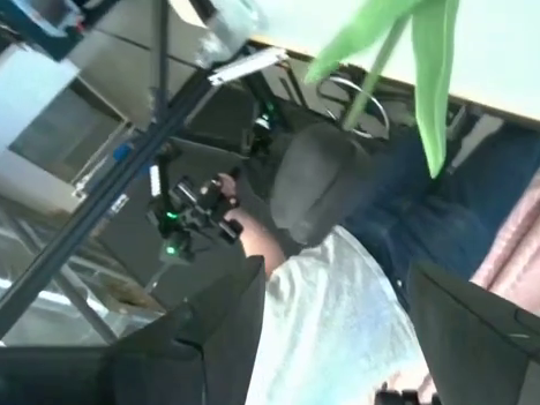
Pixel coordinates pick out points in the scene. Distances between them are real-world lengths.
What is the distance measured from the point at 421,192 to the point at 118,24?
12.026 feet

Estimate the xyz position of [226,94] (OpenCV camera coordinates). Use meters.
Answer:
(-0.350, -0.899, 3.133)

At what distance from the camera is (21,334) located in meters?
3.692

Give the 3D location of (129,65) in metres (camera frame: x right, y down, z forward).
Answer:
(-1.533, -1.516, 4.249)

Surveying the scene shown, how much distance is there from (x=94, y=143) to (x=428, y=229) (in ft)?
16.945

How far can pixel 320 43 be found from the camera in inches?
22.62

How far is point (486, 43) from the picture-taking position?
0.378 meters

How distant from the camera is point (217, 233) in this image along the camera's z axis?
2.750ft

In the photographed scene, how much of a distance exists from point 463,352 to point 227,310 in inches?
1.89

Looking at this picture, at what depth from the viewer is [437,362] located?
82 mm

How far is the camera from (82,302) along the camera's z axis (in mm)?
3423

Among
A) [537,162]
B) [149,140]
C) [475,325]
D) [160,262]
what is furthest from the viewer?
[160,262]

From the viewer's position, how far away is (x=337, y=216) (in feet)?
0.422

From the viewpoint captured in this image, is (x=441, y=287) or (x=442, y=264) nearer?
(x=441, y=287)

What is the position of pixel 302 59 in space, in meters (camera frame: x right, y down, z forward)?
(0.059, -0.250, 0.647)

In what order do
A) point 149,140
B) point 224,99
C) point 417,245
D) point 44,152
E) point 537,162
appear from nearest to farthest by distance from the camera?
point 149,140
point 417,245
point 537,162
point 224,99
point 44,152

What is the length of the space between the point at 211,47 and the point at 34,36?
7.049 ft

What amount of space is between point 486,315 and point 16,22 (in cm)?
270.4

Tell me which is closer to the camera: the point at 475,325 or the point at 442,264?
the point at 475,325

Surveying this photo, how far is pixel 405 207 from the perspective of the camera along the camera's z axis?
2.863ft

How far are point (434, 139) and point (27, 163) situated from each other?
5557 millimetres

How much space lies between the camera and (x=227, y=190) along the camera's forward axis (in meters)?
0.830

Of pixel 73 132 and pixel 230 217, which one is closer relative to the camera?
pixel 230 217
